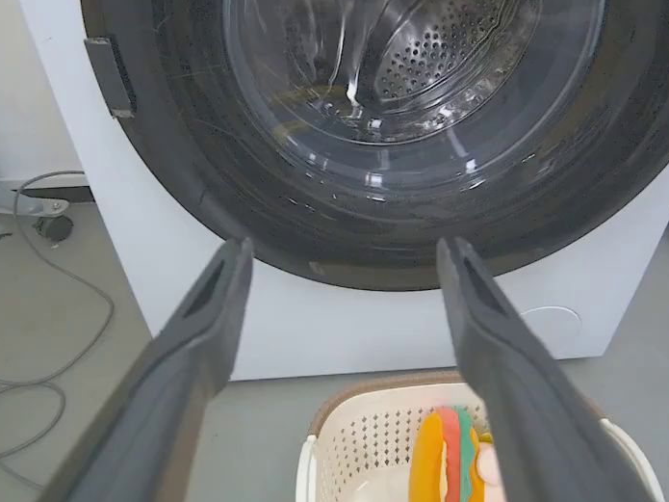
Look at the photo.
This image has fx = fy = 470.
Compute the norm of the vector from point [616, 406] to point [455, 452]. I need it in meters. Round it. My estimate is 0.31 m.
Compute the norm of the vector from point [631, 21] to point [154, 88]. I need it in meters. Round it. My estimate is 0.38 m.
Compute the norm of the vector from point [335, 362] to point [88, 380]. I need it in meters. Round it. My estimate is 0.39 m.
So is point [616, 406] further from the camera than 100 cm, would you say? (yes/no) no
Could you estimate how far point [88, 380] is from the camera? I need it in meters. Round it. Somewhere near 0.74 m.
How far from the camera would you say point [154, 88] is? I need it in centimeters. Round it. Somewhere near 37 cm.
